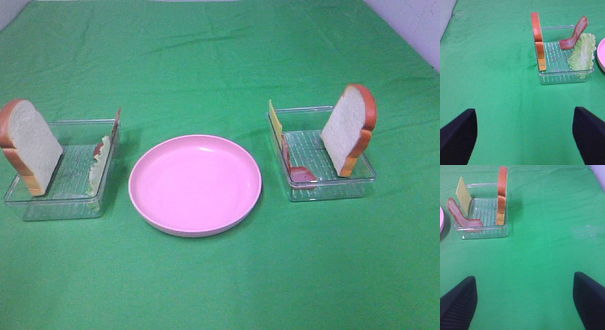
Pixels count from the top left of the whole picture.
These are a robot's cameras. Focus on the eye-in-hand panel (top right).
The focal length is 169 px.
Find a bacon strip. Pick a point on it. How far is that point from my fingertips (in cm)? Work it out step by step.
Where the fingertips would meet: at (524, 119), depth ≈ 12.1 cm
Bacon strip: at (574, 32), depth ≈ 51.4 cm
Forward = object depth - fingertip depth = 51.4 - 12.1 = 39.3 cm
Right of the fingertips ≈ 15.3 cm
Down from the fingertips ≈ -15.9 cm
Distance = √(forward² + right² + down²) = √(39.3² + 15.3² + (-15.9)²) = 45.1 cm
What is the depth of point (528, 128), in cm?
37.0
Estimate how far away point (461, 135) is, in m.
0.093
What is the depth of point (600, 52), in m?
0.490
